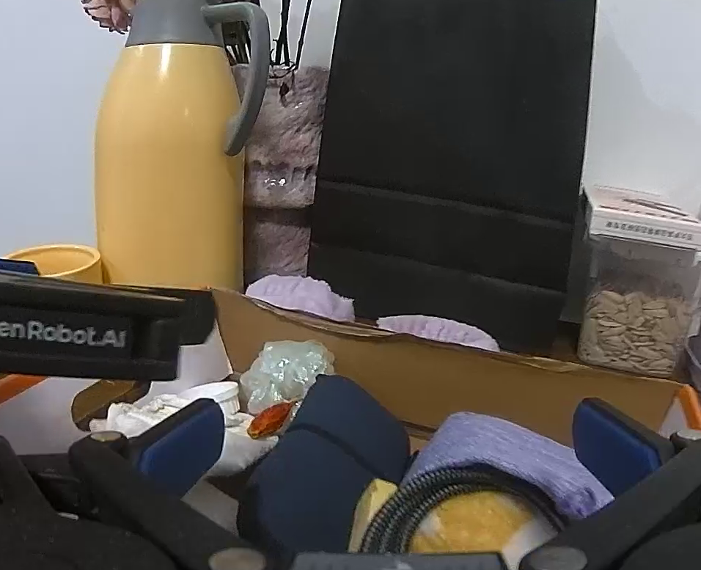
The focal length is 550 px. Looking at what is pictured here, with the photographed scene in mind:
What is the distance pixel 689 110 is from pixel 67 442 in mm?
602

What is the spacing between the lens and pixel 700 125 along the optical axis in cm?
46.2

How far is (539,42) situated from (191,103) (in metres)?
0.295

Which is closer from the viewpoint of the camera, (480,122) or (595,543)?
(595,543)

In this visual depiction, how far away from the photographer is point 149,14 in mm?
404

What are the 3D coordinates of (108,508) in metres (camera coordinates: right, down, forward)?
(-0.038, 0.035, 0.074)

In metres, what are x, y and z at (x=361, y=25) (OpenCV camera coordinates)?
(0.006, -0.249, 0.486)

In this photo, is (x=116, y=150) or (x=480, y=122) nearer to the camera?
(x=116, y=150)

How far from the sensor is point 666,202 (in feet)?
1.546

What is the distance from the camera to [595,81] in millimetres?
499

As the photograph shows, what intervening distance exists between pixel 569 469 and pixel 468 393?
12.5 cm

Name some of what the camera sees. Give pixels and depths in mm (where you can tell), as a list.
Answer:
- navy roll (328, 454): 248 mm
- black cord (467, 519)

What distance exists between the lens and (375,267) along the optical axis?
53.4 cm

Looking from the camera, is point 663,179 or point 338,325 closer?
point 338,325

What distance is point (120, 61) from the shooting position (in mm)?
420

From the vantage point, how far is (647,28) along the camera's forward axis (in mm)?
459

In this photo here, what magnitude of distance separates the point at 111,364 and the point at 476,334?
0.305 metres

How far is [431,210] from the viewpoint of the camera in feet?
1.630
